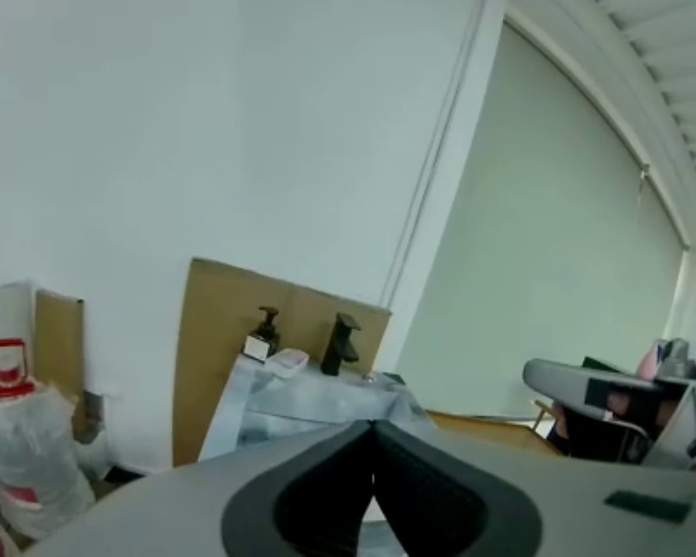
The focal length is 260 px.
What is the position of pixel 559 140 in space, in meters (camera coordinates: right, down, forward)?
(1.095, -0.752, 1.061)

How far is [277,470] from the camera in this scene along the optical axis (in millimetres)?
65

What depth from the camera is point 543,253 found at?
3.777 feet

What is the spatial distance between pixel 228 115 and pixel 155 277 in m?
0.500

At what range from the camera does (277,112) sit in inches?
26.46

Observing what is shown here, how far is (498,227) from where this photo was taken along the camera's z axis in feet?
3.488

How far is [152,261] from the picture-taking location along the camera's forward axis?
0.667m

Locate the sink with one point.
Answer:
(303,392)

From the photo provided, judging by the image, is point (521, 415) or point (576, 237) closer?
point (576, 237)

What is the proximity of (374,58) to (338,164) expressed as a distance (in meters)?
0.378

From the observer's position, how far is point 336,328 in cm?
69.1

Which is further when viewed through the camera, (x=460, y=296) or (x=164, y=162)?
(x=460, y=296)

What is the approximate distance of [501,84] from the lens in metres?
0.946

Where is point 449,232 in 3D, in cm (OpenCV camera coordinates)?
(41.2, -19.2, 101.7)

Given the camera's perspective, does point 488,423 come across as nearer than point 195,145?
No

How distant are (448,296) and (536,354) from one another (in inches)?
31.07

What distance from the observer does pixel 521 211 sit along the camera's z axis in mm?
1076

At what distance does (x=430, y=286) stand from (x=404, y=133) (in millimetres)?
592
